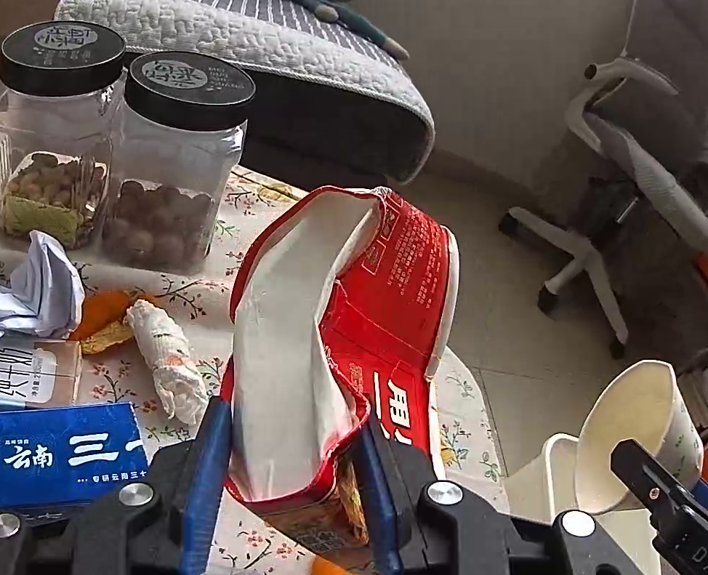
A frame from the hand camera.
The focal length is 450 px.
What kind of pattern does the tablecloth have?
Small flowers and leafy sprigs
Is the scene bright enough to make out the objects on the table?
Yes, the table is well lit and its objects are easy to make out.
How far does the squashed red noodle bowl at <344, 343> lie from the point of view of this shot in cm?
13.4 cm
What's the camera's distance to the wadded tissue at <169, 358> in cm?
26.1 cm
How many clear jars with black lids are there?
There are two clear jars with black lids.
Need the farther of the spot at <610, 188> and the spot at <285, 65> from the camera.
the spot at <610, 188>
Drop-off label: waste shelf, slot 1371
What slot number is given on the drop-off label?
The label gives slot 1371.
